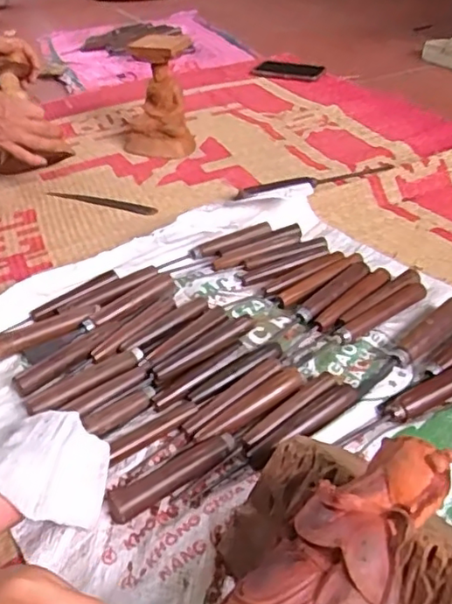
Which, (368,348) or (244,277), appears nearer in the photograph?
(368,348)

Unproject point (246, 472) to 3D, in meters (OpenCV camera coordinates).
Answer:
(0.017, 0.134, 0.477)

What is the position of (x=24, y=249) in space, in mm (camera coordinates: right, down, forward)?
(-270, -71, 794)

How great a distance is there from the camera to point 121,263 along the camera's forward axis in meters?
0.68

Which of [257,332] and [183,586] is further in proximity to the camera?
[257,332]

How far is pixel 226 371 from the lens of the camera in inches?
21.60

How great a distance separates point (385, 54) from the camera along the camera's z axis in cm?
150.8

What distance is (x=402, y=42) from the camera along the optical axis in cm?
151.3

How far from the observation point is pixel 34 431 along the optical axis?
0.47 m

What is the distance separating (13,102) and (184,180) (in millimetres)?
270

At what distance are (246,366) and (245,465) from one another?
0.10 meters

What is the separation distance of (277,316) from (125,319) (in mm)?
160

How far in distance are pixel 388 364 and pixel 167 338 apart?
0.21 meters

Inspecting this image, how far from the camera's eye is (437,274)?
2.160 ft

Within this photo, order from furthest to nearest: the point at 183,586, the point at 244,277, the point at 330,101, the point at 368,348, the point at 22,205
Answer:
the point at 330,101 > the point at 22,205 > the point at 244,277 > the point at 368,348 > the point at 183,586

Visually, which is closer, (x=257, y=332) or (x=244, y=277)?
(x=257, y=332)

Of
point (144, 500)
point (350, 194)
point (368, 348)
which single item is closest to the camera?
point (144, 500)

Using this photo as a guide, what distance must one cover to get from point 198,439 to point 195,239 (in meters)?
0.28

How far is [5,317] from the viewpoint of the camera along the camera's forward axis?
65.4cm

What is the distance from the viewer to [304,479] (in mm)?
399

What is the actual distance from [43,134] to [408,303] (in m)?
0.57

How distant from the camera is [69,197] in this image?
90.7cm

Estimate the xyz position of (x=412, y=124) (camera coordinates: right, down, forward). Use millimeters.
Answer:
(313, -298, 988)
